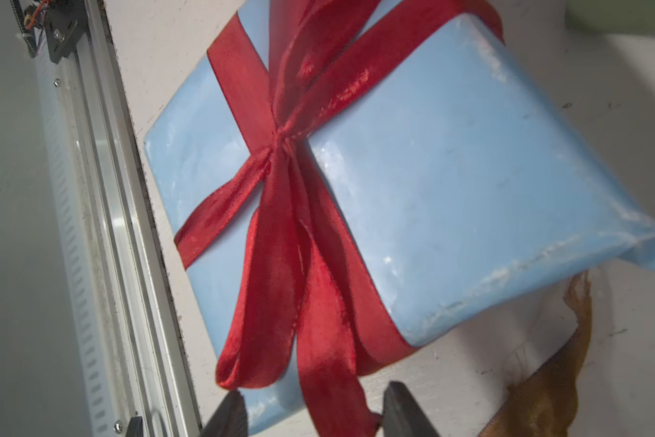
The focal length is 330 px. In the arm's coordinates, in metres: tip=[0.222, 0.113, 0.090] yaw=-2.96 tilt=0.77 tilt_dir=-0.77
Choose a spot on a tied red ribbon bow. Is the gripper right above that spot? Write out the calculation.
Tied red ribbon bow: at (283, 136)
Spot straight below the gripper: (288, 401)
Offset right in the image ≈ -0.005 m
Offset up in the image ≈ 0.077 m
Image right, in the arm's axes = (cos(yaw), sin(yaw)) = (cos(-2.96), sin(-2.96)) = (-0.984, -0.181)
Image up, in the arm's axes = (-sin(yaw), cos(yaw)) = (0.181, -0.984)
Move = offset right × image right + offset up × image up = -0.005 × (-0.984, -0.181) + 0.077 × (0.181, -0.984) = (0.019, -0.075) m
Goal = tip + move = (0.222, 0.113) + (0.019, -0.075) = (0.241, 0.038) m
Distance to move = √(0.019² + (-0.075)²) = 0.077 m
Lined up (within 0.02 m)? 0.077 ≥ 0.02, so no
